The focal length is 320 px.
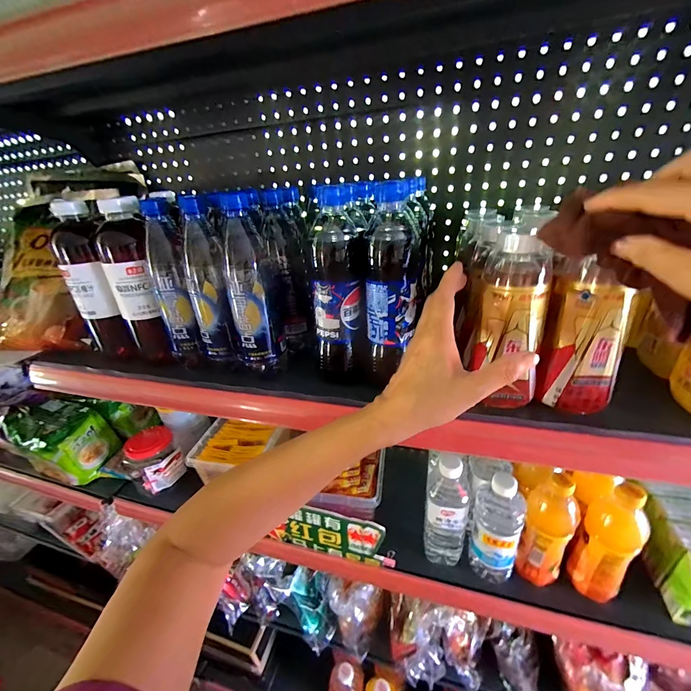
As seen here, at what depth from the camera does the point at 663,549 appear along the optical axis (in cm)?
48.2

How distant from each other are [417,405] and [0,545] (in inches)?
87.85

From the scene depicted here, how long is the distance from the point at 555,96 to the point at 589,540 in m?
0.612

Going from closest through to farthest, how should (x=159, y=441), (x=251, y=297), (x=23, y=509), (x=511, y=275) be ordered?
1. (x=511, y=275)
2. (x=251, y=297)
3. (x=159, y=441)
4. (x=23, y=509)

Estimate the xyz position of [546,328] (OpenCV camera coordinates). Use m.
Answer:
(0.210, -0.017, 0.334)

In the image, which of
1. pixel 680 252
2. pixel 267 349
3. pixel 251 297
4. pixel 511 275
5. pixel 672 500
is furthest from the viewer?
pixel 672 500

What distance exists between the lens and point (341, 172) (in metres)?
0.541

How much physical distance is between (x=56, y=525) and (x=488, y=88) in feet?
5.448

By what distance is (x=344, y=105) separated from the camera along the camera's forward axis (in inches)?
19.54

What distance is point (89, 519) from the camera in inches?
42.82

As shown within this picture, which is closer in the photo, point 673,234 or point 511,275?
point 673,234

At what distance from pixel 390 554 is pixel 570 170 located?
0.656 meters

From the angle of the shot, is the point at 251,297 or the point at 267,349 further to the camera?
the point at 267,349

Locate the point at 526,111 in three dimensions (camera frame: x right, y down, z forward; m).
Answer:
(0.248, -0.321, 0.439)

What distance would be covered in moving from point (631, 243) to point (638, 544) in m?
0.413

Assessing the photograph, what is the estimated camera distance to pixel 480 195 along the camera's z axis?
0.499m

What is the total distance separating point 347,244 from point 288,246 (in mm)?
142

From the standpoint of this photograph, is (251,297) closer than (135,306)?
Yes

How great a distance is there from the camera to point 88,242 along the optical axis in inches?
18.77

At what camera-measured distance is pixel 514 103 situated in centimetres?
43.8

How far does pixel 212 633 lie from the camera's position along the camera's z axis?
32.38 inches

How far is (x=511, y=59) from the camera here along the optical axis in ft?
1.375

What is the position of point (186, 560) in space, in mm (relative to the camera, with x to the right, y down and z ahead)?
(-131, 178, 265)
